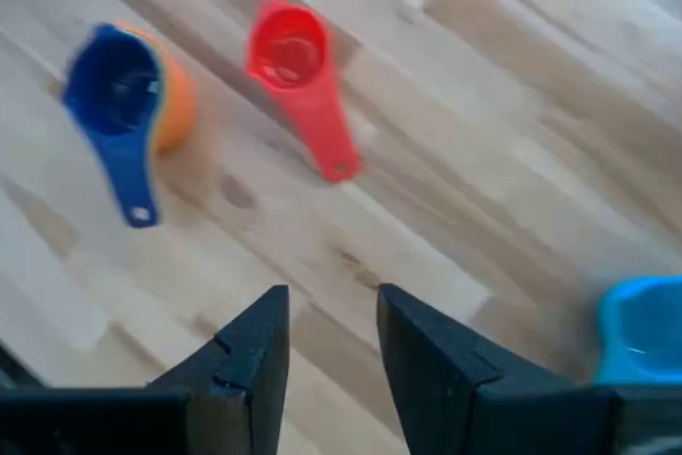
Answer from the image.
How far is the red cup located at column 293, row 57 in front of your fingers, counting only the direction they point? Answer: 25 centimeters in the pointing direction.
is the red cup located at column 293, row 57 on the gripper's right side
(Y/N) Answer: N
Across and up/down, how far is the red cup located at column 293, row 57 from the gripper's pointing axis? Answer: Shift 2 centimeters to the left and 7 centimeters up.
